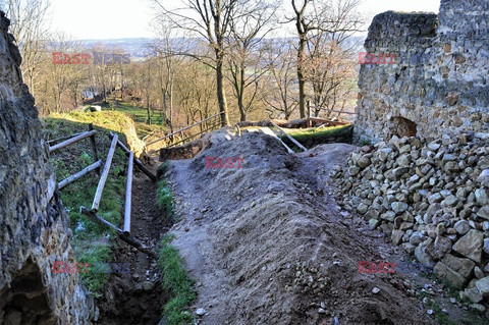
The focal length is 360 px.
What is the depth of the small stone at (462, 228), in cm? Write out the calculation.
Edges: (453, 227), (470, 227)
Actual size ≈ 20.9 cm
Size in the image = 470 − 453 = 17 px
Depth = focal length × actual size ÷ size in the image = 360 × 20.9 ÷ 17 = 442.6 cm
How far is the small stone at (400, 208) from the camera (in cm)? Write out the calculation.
Edges: (390, 206), (407, 206)
Actual size ≈ 26.6 cm
Size in the image = 407 − 390 = 17 px
Depth = focal length × actual size ÷ size in the image = 360 × 26.6 ÷ 17 = 563.3 cm
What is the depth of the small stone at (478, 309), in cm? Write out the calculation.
Edges: (469, 304), (487, 311)
Actual size ≈ 21.0 cm
Size in the image = √((487 − 469)² + (311 − 304)²) = 19 px
Depth = focal length × actual size ÷ size in the image = 360 × 21.0 ÷ 19 = 397.9 cm
